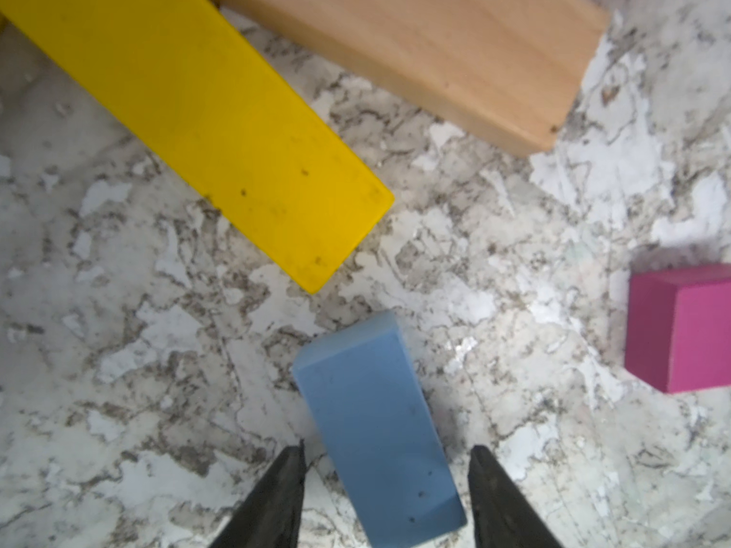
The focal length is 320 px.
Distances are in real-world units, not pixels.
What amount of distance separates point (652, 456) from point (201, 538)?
156mm

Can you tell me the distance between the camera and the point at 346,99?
0.08 meters

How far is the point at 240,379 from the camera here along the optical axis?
0.324 feet

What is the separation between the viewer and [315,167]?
0.07m

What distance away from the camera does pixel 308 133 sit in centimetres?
7.2

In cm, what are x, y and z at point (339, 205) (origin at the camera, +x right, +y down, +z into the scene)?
(-0.6, -1.5, 7.5)

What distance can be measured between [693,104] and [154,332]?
0.17 meters

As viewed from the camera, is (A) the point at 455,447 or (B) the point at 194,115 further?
(A) the point at 455,447

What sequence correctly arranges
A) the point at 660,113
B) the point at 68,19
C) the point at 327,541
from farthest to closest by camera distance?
1. the point at 327,541
2. the point at 660,113
3. the point at 68,19

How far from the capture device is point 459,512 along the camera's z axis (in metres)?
0.09

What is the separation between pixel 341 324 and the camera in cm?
9.7

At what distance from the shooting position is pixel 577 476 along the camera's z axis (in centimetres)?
10.9

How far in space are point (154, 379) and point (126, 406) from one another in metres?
0.01

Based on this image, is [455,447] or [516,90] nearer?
[516,90]

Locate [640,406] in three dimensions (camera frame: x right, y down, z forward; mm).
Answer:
(93, 42, 104)

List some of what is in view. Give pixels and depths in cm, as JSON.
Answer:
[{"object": "yellow bar", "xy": [193, 117], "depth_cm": 7.1}, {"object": "magenta cube", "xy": [702, 326], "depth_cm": 8.2}, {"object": "tan bar", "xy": [438, 57], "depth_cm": 7.0}, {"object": "light blue block", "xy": [377, 431], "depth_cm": 8.6}]

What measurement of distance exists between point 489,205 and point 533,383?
0.06 m

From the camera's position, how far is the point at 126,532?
4.22 inches
